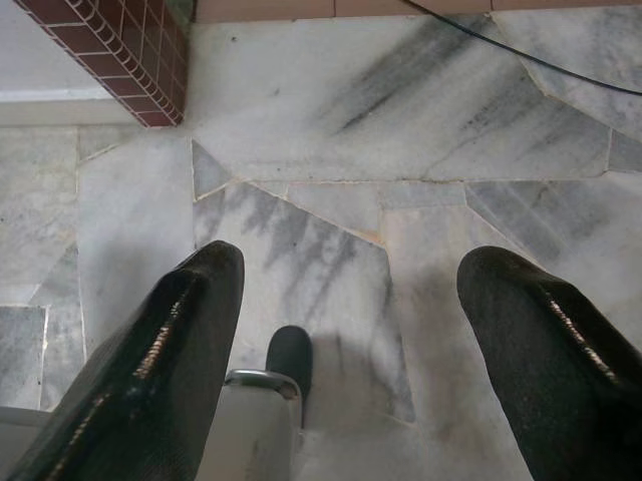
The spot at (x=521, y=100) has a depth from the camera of 70.8 centimeters.
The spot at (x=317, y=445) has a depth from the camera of 61.5 centimeters.
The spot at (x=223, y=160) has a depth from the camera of 71.2 centimeters.
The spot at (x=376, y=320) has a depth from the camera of 64.9 centimeters.
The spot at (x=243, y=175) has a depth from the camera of 70.6 centimeters.
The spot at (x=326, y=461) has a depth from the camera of 61.0 centimeters.
